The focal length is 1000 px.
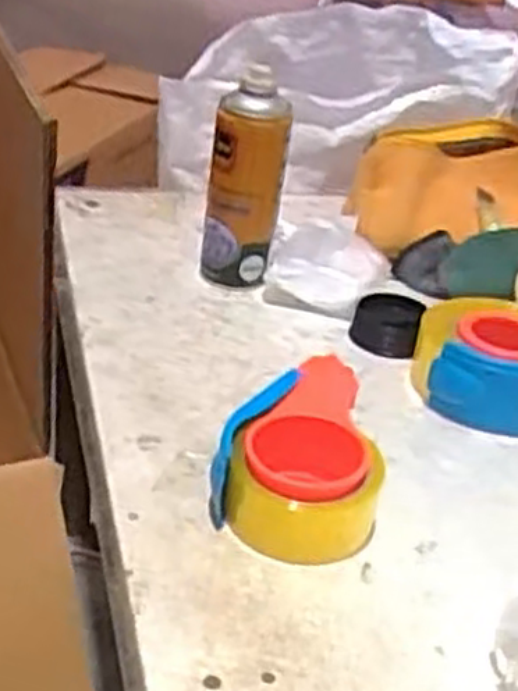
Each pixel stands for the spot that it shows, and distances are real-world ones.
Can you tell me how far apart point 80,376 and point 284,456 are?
0.20 meters

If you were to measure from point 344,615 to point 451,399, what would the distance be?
0.843 ft

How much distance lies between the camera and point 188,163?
1.13 m

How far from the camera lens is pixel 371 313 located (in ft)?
2.90

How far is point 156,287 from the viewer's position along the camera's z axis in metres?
0.92

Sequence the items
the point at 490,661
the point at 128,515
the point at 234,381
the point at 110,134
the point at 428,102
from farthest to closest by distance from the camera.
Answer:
the point at 110,134, the point at 428,102, the point at 234,381, the point at 128,515, the point at 490,661

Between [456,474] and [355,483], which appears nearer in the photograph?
[355,483]

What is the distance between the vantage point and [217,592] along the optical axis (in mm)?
591

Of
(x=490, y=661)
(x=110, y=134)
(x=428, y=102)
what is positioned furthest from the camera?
(x=110, y=134)

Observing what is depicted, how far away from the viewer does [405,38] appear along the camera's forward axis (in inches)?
51.53

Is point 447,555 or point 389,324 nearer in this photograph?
point 447,555

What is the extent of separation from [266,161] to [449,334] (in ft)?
0.72

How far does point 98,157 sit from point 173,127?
1.21 m

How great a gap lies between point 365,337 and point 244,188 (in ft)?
0.56

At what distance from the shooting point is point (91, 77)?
2.46 metres

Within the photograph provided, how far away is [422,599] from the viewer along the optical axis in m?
0.61

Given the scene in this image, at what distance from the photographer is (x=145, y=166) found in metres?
2.19

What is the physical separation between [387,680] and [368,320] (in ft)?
1.28

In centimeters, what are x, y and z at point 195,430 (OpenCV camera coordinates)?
(-4.6, 6.2, 73.3)

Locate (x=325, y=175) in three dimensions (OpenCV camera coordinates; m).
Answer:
(0.075, -0.193, 1.201)

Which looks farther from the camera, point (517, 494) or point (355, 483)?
point (517, 494)

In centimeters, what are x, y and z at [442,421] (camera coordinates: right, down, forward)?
(14.2, 6.0, 79.2)

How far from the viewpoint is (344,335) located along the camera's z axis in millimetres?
890
